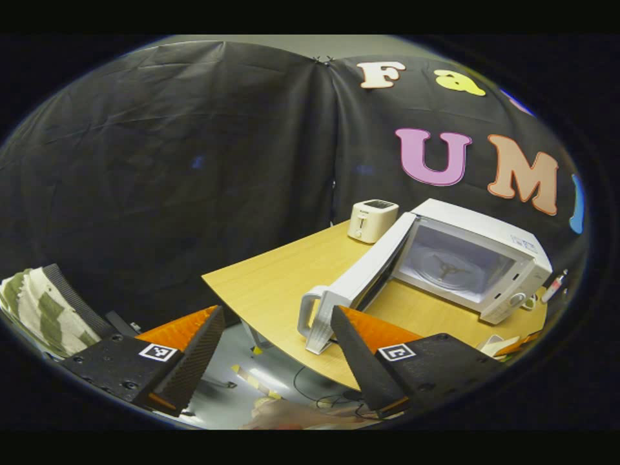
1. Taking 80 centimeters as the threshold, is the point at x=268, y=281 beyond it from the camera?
No
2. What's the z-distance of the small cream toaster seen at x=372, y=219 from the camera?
69.6 centimeters
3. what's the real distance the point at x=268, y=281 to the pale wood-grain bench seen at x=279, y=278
3.3 centimeters
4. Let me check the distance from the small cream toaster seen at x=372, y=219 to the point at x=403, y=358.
66.1 centimeters
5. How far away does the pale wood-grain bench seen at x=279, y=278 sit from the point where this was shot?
52.8 centimeters
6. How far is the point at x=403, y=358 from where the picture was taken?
6.9 centimeters
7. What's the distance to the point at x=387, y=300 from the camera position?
46.3 centimeters
